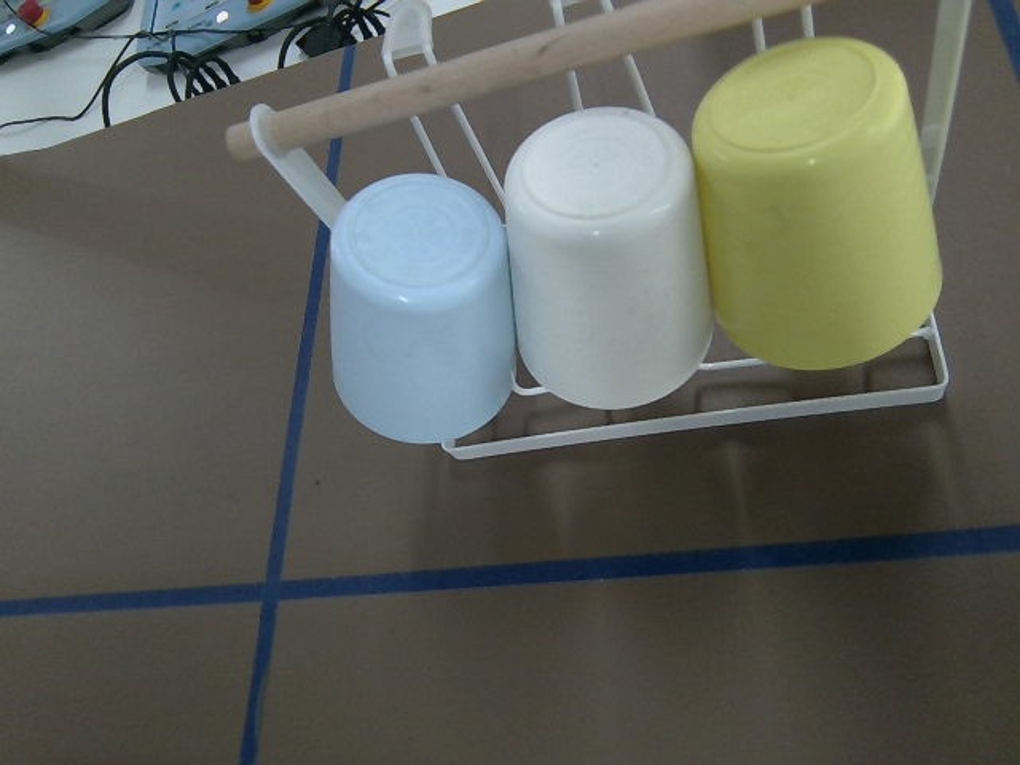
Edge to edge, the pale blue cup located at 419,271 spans 61 mm.
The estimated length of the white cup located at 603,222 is 100 mm.
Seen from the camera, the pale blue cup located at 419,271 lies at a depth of 228 mm.
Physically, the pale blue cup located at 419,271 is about 99 mm in length.
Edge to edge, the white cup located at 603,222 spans 58 mm.
